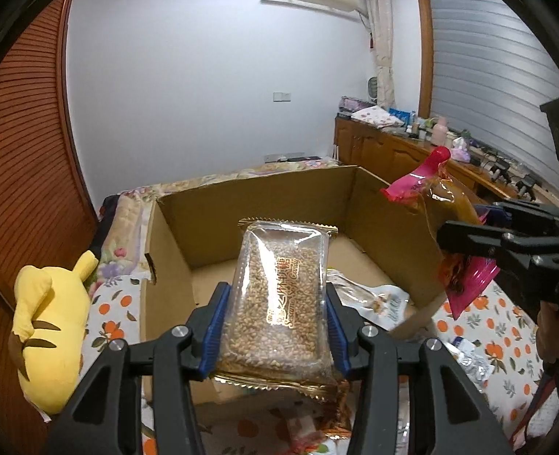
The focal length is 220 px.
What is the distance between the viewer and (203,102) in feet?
5.203

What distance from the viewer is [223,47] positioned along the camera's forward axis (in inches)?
53.32

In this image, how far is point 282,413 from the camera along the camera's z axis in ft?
0.502

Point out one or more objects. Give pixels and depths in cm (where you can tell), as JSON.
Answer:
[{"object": "sesame candy pack", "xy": [278, 302], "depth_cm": 10.4}, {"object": "cardboard box", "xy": [256, 196], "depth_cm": 30.0}, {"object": "orange-print bedspread", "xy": [497, 338]}]

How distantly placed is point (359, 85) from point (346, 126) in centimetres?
56.7

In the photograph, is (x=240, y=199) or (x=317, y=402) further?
(x=240, y=199)

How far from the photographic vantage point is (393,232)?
0.947ft

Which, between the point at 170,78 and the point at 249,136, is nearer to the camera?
the point at 170,78

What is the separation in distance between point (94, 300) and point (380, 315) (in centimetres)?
40.7

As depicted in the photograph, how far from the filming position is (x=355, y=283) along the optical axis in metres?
0.286

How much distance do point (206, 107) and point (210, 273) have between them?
5.808 feet

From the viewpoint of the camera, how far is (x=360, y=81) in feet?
6.208

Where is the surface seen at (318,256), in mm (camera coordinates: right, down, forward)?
(22, 16, 126)

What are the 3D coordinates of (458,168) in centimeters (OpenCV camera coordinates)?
(107.3, -35.6, 99.4)

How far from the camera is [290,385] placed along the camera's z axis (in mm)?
81

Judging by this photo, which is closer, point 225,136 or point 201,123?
point 201,123

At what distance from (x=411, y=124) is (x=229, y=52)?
163.0cm

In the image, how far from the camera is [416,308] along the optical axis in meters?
0.255
